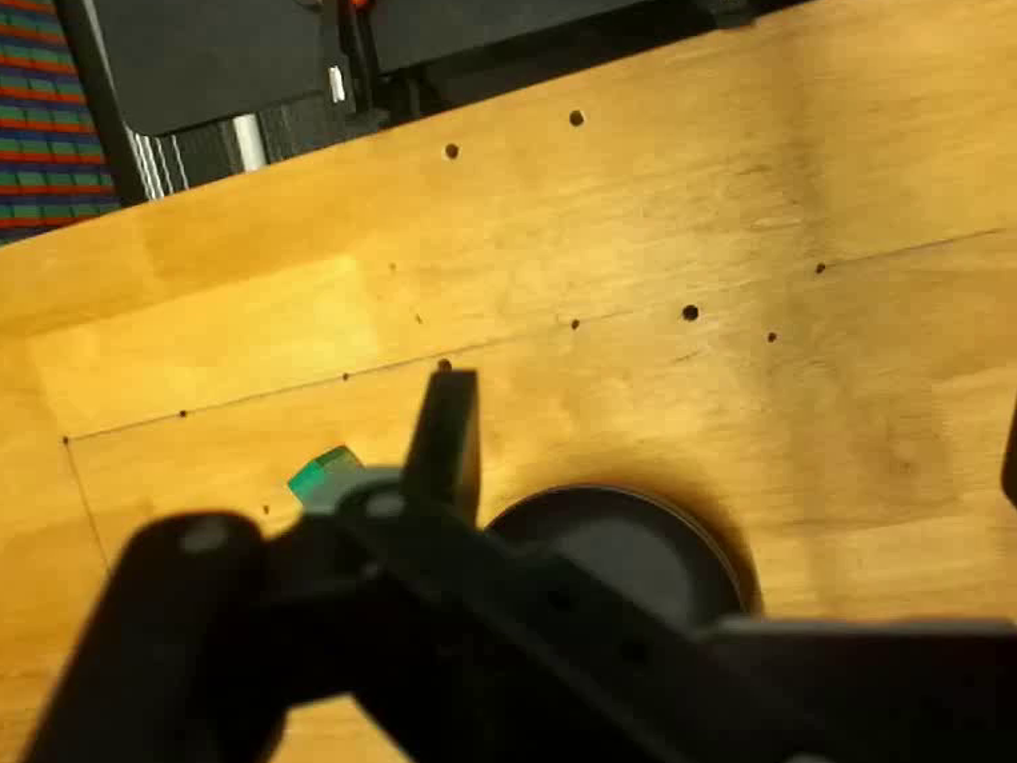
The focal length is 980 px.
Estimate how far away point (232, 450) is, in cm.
67.8
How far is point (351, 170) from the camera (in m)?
0.631
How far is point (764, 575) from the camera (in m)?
0.588
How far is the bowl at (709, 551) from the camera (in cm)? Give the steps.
True size ≈ 14.3 cm
Opposite edges: (534, 494), (748, 599)
Size in the image = sqrt((748 - 534)^2 + (599 - 494)^2) = 238 px
Distance = focal length * true size / size in the image = 980 * 14.3 / 238 = 58.9 cm
